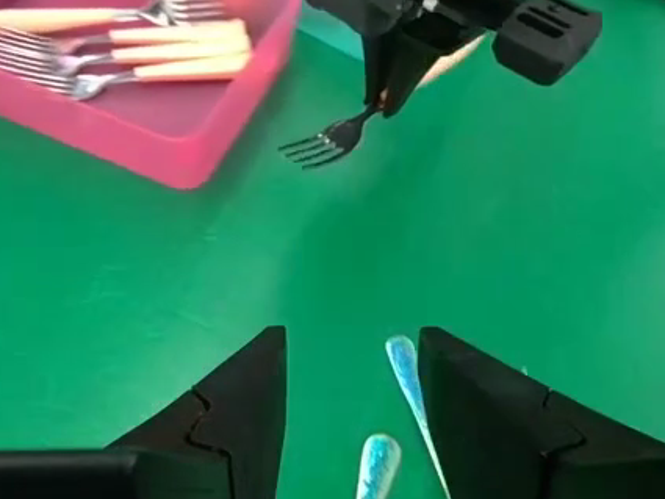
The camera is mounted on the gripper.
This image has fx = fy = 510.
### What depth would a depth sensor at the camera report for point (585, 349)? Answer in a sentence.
It's 345 mm away.

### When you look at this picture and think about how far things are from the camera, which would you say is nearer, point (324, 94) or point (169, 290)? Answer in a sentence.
Point (169, 290) is closest.

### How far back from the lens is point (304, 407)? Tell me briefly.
302 mm or so.

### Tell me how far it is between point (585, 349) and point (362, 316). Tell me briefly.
Around 152 mm.

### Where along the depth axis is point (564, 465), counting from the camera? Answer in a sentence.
Point (564, 465) sits about 57 mm away.

